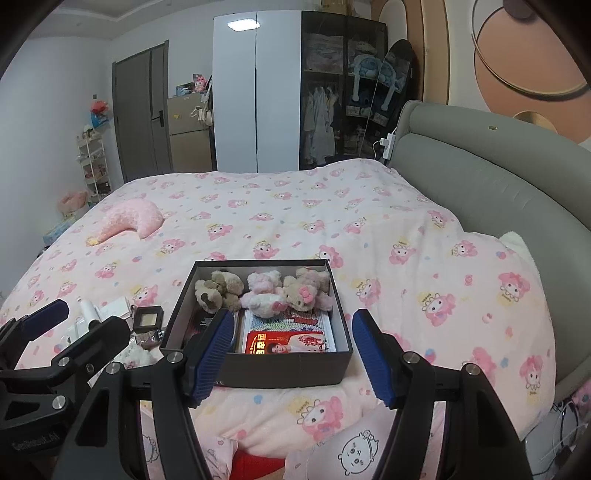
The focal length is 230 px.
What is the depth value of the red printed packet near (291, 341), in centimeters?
38.6 centimeters or so.
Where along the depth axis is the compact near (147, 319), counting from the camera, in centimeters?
43.5 centimeters, roughly.
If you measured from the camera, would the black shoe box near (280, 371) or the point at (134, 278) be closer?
the black shoe box near (280, 371)
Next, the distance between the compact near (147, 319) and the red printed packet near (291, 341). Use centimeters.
roughly 33.8 centimeters
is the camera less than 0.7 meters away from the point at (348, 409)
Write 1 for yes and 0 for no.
1
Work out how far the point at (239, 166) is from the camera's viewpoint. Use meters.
Roughly 1.966 meters.
